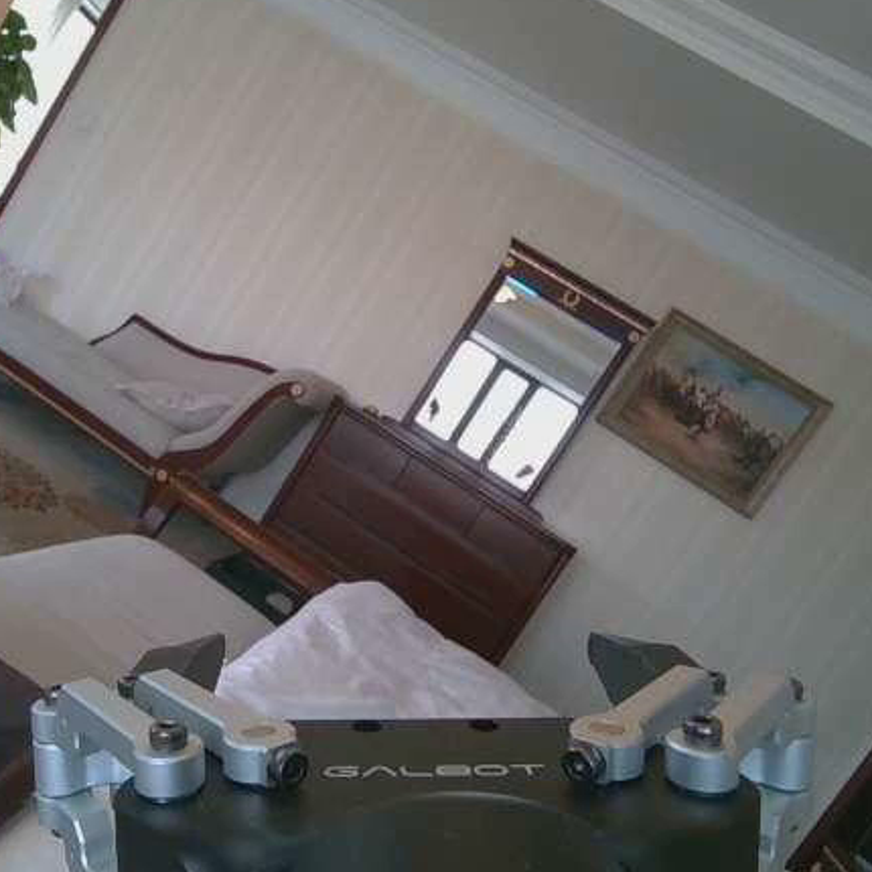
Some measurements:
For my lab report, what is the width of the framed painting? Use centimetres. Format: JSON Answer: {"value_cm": 79}
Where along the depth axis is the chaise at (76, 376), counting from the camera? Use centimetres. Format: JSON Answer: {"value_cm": 316}
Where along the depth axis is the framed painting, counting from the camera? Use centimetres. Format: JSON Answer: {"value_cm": 343}
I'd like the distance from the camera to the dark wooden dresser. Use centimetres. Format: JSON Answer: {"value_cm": 323}
